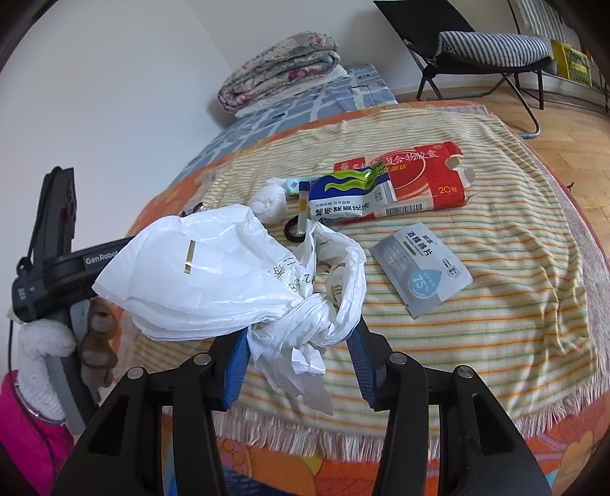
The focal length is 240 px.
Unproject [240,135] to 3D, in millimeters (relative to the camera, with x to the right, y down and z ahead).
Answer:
(-245, -488, 861)

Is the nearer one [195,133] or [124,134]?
[124,134]

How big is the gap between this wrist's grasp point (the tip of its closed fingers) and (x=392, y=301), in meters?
0.077

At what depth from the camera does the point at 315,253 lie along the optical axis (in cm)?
12.5

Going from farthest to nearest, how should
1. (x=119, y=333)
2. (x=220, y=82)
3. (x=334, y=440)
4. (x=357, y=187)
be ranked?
(x=220, y=82) > (x=119, y=333) > (x=357, y=187) > (x=334, y=440)

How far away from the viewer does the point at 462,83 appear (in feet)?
3.461

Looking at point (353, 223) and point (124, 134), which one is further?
point (124, 134)

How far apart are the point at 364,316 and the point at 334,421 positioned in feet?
0.265

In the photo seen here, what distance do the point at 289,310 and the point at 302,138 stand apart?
1.360 feet

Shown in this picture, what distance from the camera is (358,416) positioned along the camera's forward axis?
0.124m

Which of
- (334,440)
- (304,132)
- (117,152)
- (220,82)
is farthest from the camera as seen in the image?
(220,82)

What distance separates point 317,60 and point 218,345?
1.338 m

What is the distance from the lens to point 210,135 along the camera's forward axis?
1225 millimetres

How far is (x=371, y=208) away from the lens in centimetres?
18.9

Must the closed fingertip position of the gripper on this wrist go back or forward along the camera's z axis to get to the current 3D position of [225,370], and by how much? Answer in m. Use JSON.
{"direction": "back", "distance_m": 0.057}

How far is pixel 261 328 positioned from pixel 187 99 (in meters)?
1.478

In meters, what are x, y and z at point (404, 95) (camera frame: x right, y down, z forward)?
(0.737, -1.114, 1.260)

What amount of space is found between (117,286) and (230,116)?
1.677 m

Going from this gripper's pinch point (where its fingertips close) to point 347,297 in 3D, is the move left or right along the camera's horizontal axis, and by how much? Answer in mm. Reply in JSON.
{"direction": "right", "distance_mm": 20}

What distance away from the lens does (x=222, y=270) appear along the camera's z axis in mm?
91

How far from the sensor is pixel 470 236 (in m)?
0.165

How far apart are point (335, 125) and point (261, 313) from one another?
432 mm

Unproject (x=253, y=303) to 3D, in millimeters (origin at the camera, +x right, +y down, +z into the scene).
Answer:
(-18, 20, 90)

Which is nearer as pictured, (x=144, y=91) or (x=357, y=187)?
(x=357, y=187)

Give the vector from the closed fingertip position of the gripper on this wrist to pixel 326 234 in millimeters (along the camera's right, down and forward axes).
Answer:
(14, -47, 0)

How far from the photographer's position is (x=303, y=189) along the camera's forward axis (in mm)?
242

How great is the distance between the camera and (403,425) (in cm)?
4.5
